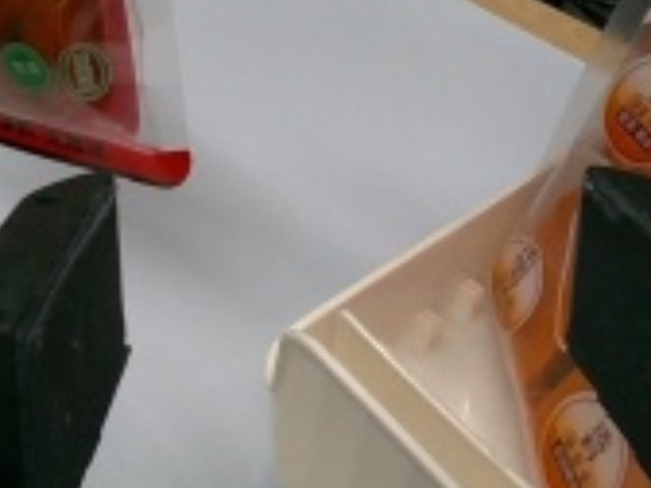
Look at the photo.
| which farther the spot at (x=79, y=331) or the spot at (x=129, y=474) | The spot at (x=129, y=474) |
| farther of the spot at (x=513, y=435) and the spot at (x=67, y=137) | The spot at (x=513, y=435) |
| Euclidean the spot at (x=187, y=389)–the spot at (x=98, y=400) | 225 mm |
